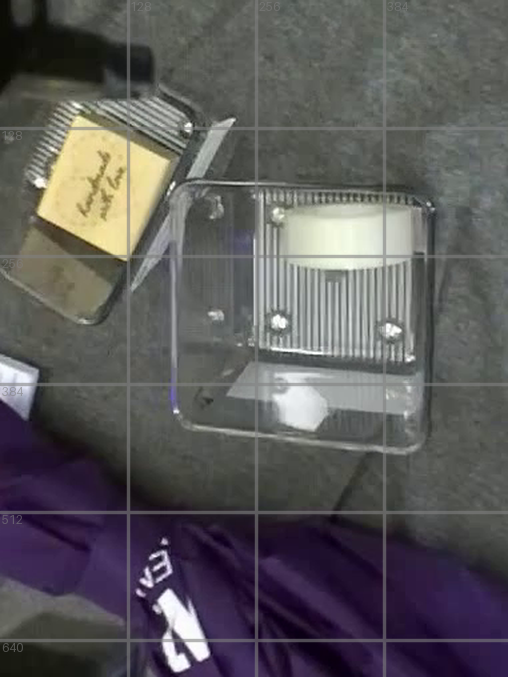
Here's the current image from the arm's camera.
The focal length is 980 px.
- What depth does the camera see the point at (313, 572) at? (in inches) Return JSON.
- {"result_in": 15.9}
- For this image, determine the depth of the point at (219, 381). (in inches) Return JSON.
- {"result_in": 17.5}
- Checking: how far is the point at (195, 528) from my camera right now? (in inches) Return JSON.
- {"result_in": 17.7}
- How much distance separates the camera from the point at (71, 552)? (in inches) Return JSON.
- {"result_in": 17.3}
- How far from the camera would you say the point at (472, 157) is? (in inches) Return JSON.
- {"result_in": 16.2}
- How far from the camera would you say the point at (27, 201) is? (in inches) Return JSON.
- {"result_in": 17.6}
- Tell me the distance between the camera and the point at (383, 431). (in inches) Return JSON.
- {"result_in": 17.3}
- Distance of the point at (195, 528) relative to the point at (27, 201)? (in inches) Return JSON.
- {"result_in": 6.5}
